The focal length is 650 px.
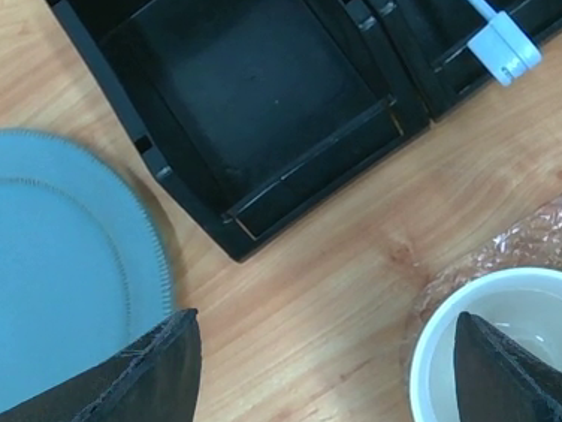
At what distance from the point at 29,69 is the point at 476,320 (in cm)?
36.2

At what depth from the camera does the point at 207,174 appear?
0.357 metres

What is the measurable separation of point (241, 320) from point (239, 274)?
2.5 centimetres

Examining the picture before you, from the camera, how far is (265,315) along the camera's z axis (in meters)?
0.350

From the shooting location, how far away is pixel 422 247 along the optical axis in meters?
0.335

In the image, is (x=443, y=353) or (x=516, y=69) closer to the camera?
(x=443, y=353)

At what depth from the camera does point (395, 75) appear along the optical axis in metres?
0.296

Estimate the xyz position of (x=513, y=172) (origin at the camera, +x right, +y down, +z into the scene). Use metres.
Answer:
(0.122, -0.020, 0.330)

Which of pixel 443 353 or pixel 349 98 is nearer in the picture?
pixel 443 353

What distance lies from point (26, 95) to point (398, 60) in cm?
24.1

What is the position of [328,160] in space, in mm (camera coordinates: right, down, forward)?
(24, -24, 317)

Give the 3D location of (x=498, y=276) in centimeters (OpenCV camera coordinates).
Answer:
(7.6, 2.3, 22.0)

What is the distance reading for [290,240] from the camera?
35.4 centimetres

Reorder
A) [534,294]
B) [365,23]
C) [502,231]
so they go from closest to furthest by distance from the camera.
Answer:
1. [534,294]
2. [365,23]
3. [502,231]

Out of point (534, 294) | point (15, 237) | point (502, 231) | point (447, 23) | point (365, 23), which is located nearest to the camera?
point (534, 294)

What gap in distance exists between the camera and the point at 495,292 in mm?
226

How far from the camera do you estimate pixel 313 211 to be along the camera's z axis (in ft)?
1.160

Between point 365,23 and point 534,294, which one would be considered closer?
point 534,294

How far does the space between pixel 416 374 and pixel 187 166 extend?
0.529 feet

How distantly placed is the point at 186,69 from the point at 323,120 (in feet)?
0.293

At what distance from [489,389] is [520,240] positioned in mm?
227

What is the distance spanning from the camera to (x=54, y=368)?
0.366 meters

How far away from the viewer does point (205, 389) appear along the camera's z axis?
0.351 meters
